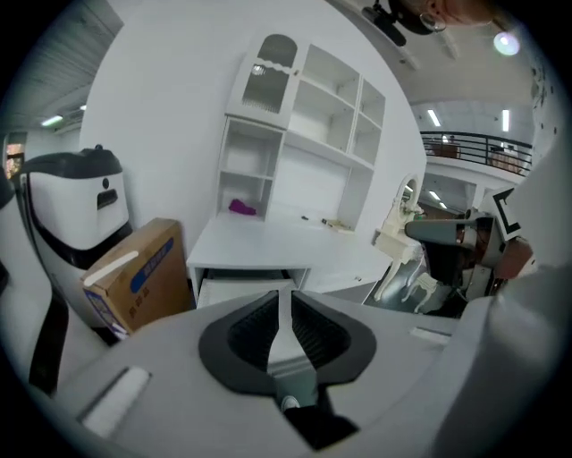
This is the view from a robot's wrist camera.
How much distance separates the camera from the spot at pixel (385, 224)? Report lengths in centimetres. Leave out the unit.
143
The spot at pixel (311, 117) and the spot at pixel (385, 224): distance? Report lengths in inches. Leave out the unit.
57
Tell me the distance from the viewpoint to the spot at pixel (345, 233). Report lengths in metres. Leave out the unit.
0.90
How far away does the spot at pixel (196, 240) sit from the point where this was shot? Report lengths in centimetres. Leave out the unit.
84
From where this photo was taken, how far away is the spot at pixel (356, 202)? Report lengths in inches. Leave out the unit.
38
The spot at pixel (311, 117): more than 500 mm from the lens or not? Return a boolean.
True
